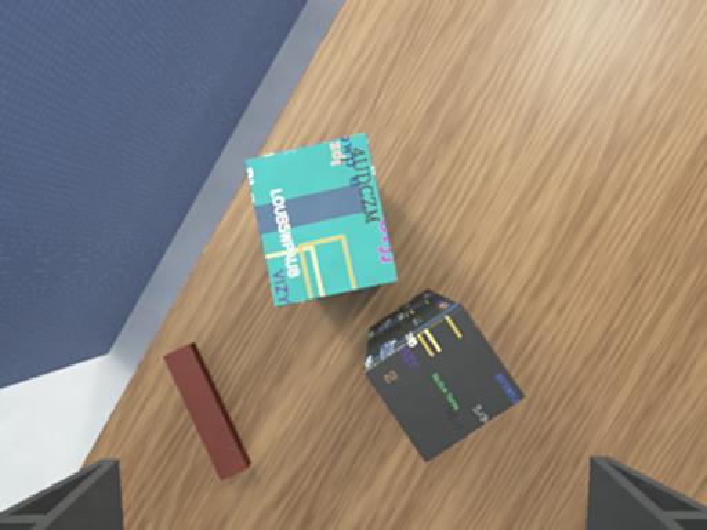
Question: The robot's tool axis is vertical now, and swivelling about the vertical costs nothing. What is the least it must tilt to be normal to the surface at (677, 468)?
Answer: 0°

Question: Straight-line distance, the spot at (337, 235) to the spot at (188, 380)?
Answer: 24.4cm

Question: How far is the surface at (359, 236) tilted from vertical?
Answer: 90°

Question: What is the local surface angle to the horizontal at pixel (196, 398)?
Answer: 0°

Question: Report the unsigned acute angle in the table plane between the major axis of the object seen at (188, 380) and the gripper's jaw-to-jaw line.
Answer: 65°

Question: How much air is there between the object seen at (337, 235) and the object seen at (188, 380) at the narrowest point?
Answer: 11.5cm

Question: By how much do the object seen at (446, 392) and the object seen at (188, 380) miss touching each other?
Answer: 15.1cm

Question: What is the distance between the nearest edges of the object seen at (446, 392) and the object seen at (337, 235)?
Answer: 2.7cm

